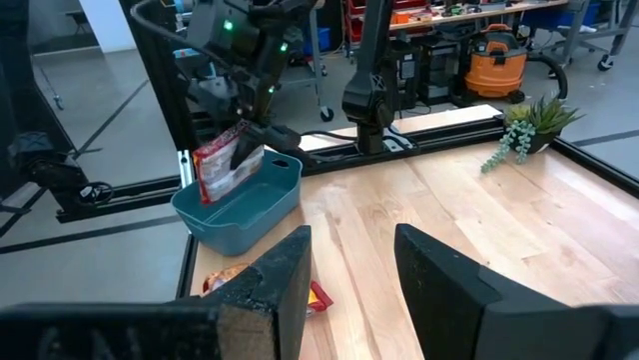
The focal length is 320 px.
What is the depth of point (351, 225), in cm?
53.7
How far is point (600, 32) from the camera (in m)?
3.00
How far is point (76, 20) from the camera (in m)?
4.98
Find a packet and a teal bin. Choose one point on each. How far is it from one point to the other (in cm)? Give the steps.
Packet: at (218, 179), depth ≈ 47.6 cm
Teal bin: at (236, 225), depth ≈ 46.4 cm
Offset in the image plane ≈ 7.2 cm
Depth offset = 47.6 - 46.4 = 1.2 cm
Total distance = √(offset in the image plane² + depth offset²) = √(7.2² + 1.2²) = 7.3 cm
